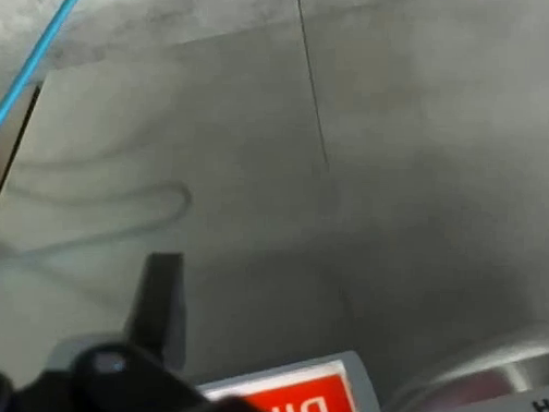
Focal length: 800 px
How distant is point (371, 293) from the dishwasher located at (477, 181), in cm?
approx. 12.7cm
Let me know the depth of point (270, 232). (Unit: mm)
approx. 490mm
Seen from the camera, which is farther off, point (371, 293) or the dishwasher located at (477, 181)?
the dishwasher located at (477, 181)
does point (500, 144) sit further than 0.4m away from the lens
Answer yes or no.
yes
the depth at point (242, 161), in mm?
approx. 587mm
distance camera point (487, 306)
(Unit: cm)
approx. 39.4cm
